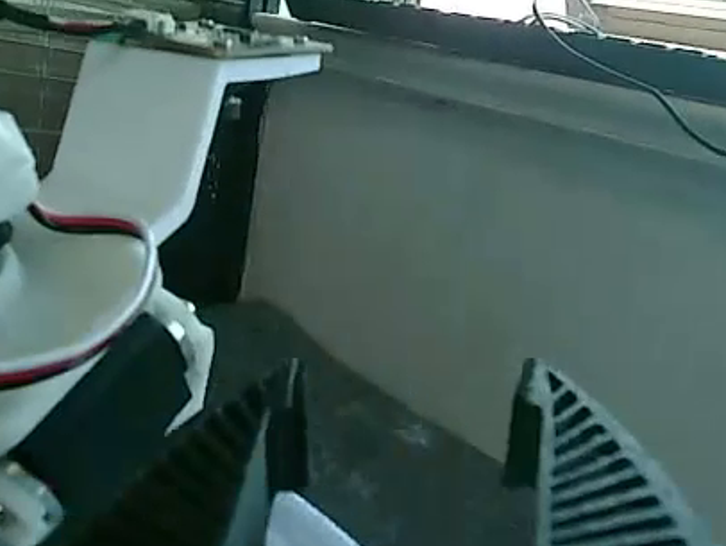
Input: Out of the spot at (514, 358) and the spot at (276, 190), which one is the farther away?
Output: spot at (276, 190)
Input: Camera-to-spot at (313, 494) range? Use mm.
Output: 506
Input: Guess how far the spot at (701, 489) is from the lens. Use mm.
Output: 477
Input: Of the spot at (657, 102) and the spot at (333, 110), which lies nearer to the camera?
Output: spot at (657, 102)
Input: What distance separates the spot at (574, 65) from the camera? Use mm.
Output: 458
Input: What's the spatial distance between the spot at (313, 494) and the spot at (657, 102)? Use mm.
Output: 305
